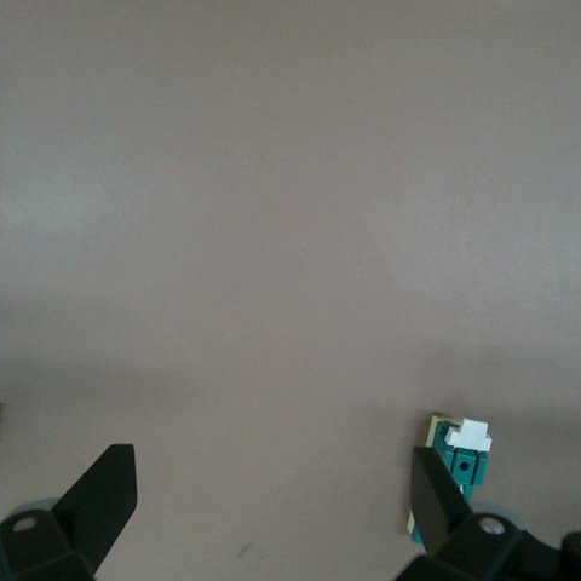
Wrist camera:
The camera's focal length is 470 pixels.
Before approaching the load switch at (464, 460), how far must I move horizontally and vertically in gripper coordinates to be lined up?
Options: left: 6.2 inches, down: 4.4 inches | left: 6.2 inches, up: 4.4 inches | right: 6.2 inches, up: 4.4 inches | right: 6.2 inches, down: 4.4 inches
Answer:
right: 6.2 inches, down: 4.4 inches
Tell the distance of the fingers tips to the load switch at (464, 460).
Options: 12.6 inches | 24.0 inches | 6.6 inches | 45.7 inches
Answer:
12.6 inches
